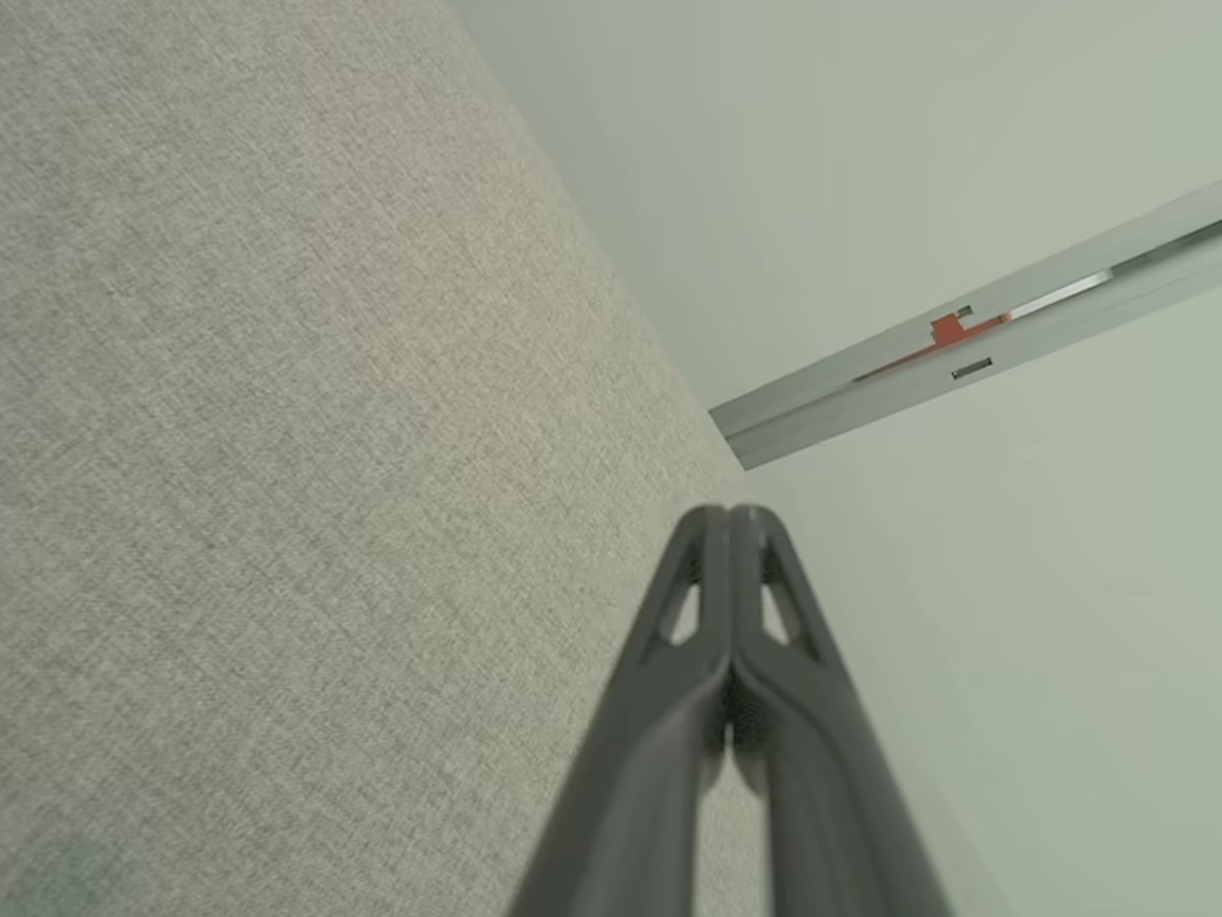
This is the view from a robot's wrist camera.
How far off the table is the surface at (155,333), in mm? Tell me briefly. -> It's 0 millimetres up.
